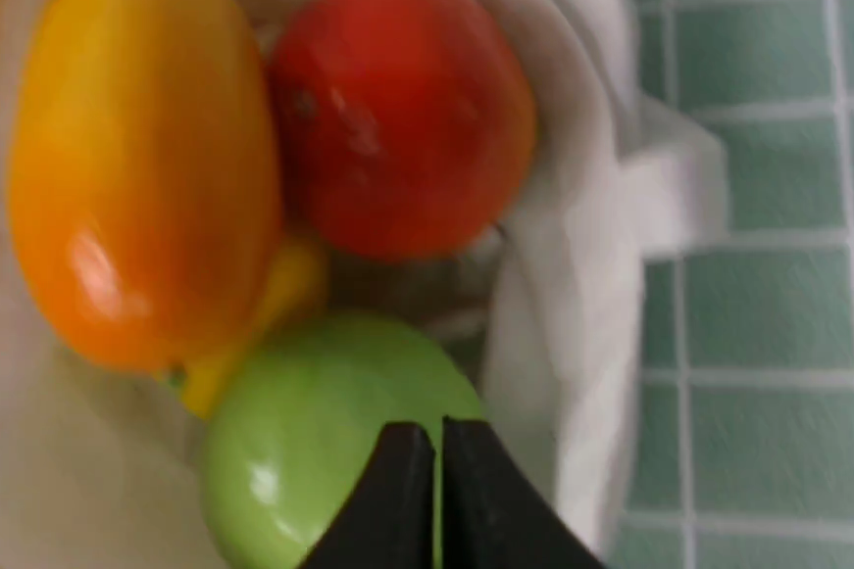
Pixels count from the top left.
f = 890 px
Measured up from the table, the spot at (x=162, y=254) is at 12.6 cm.
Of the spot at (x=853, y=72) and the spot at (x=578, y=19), the spot at (x=578, y=19) is higher.
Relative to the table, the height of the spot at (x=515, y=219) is 1.5 cm.
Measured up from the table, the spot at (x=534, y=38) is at 4.8 cm.
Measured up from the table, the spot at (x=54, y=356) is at 8.1 cm.
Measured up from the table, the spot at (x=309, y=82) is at 8.9 cm.
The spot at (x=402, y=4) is 8.6 cm above the table.
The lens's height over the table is 27.8 cm.
